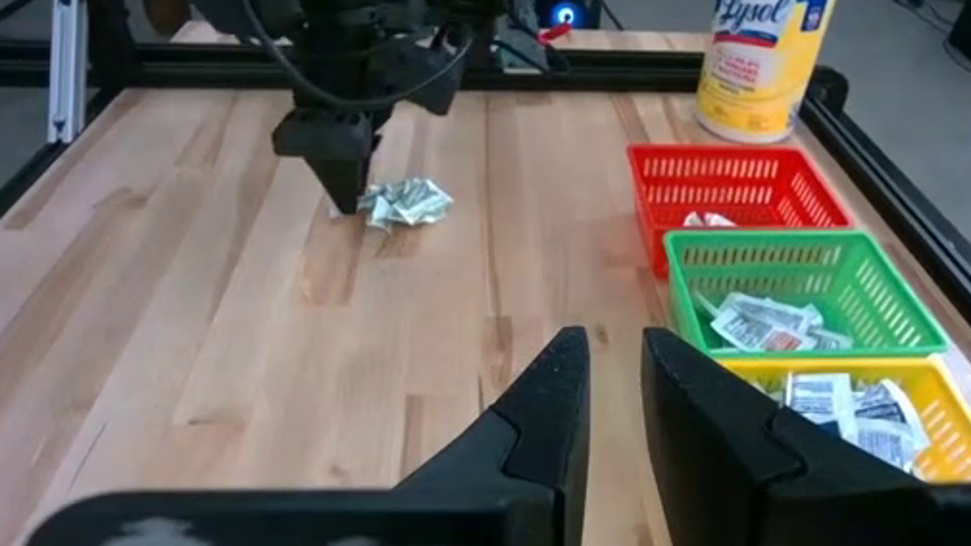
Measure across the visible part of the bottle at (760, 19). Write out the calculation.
Actual span ~ 10.3 cm
Opposite edges: (715, 9), (824, 34)
Span in the image = sqrt((824 - 715)**2 + (34 - 9)**2) = 112 px
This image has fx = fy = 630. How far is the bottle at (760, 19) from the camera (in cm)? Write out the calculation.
Distance = focal length * actual span / span in the image = 630 * 10.3 / 112 = 57.9 cm
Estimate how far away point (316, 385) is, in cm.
37.9
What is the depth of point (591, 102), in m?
0.691
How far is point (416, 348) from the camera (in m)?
0.408
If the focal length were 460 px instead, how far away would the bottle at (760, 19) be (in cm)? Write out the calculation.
Distance = focal length * actual span / span in the image = 460 * 10.3 / 112 = 42.3 cm
